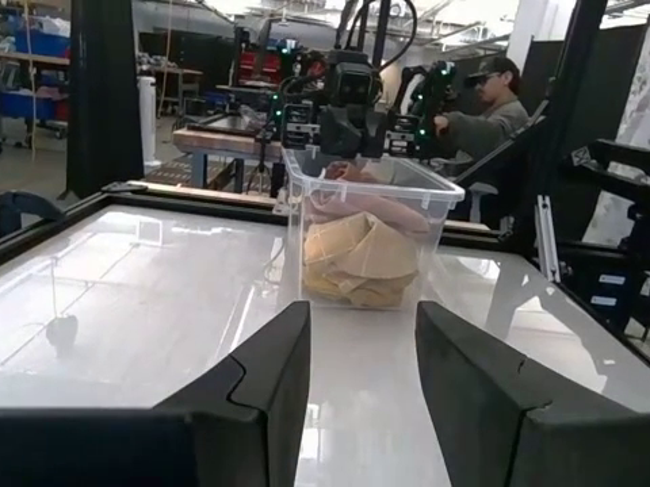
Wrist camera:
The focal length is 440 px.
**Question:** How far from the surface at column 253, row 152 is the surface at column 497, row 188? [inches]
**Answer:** Roughly 46.0 in.

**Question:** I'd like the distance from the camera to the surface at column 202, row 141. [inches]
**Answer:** Roughly 68.8 in.

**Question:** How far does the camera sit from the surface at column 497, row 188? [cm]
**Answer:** Roughly 77.3 cm.

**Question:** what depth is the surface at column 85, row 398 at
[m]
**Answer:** Roughly 0.329 m.

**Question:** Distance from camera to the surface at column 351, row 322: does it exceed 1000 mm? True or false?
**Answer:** False.

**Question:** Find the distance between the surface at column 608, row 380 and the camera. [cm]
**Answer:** Roughly 42.9 cm.

